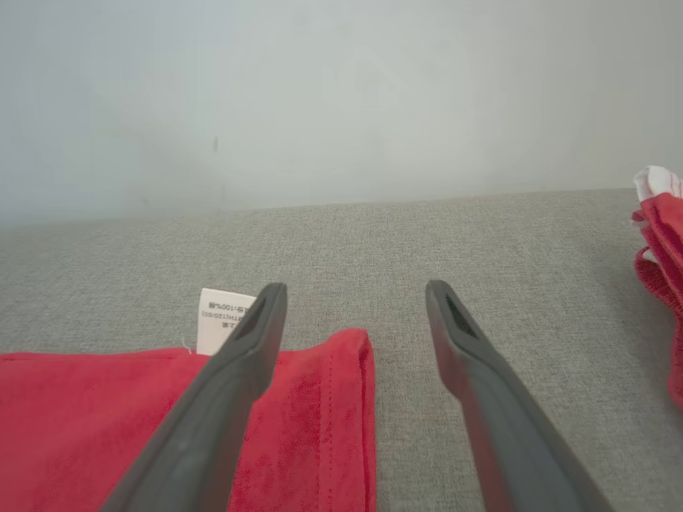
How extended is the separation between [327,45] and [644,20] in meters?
0.295

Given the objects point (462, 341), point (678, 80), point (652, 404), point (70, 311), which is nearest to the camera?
point (462, 341)

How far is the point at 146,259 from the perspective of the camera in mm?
251

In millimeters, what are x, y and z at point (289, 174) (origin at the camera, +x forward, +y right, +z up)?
(426, -61, 95)

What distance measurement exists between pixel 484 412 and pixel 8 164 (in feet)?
1.916

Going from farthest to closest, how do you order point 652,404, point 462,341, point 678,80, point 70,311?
point 678,80, point 70,311, point 652,404, point 462,341

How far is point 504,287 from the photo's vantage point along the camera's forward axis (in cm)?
19.4

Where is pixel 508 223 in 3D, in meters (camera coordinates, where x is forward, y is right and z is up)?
(0.246, 0.121, 0.024)

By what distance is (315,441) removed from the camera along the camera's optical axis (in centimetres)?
13.3

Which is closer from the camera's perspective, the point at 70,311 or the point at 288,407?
the point at 288,407

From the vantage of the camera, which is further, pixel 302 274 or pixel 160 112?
pixel 160 112

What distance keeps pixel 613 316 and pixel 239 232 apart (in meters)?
0.247

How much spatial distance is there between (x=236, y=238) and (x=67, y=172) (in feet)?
1.045

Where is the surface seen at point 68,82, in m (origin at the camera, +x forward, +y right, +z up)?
(0.380, -0.278, 0.177)

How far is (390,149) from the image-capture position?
1.310 feet

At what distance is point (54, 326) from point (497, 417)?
0.778ft

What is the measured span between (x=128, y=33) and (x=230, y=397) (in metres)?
0.407

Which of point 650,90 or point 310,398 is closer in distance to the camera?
point 310,398

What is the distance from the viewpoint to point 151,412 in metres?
0.158

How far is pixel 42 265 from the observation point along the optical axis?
256 mm

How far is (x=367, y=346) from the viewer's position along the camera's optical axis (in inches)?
6.28

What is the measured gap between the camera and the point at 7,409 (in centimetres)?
15.7

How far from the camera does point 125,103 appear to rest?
390 mm
